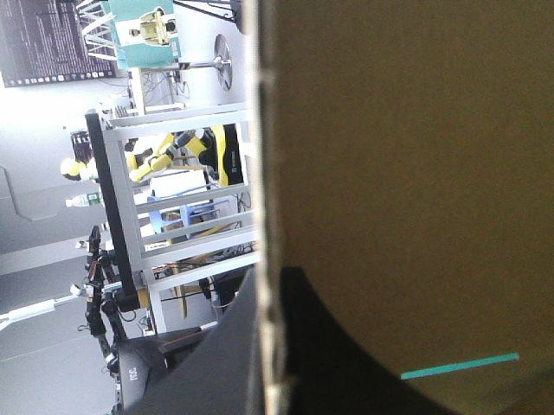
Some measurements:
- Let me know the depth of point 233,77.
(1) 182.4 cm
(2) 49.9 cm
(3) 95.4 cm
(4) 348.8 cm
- 4
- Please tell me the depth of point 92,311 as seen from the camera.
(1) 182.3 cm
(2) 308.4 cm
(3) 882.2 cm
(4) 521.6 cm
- 1
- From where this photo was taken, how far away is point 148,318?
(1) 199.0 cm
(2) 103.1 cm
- 1
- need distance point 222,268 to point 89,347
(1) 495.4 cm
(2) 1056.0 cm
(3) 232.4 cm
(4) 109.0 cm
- 3
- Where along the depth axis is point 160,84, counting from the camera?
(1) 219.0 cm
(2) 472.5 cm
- 2
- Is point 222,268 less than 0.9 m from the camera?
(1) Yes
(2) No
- 2
